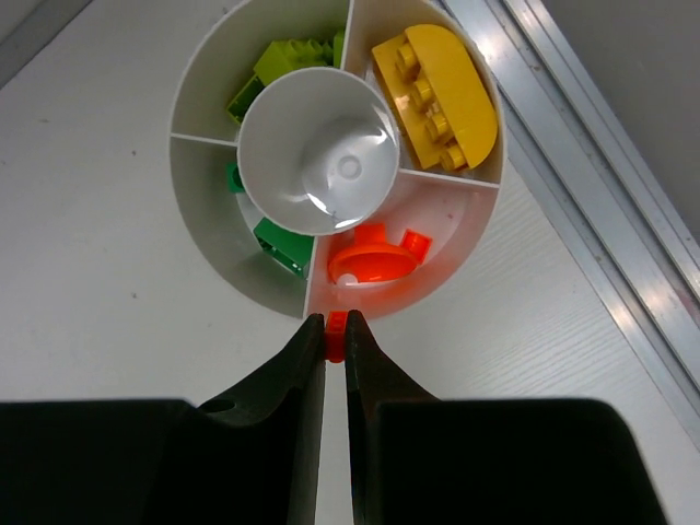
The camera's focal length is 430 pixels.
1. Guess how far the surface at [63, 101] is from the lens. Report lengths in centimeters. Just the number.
29.7
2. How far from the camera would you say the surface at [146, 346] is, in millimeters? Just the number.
316
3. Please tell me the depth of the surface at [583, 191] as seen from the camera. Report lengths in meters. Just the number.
0.276
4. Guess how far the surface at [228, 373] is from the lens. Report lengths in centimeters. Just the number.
31.1
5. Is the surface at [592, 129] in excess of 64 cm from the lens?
no
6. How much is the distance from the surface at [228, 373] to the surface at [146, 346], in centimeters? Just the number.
6.5
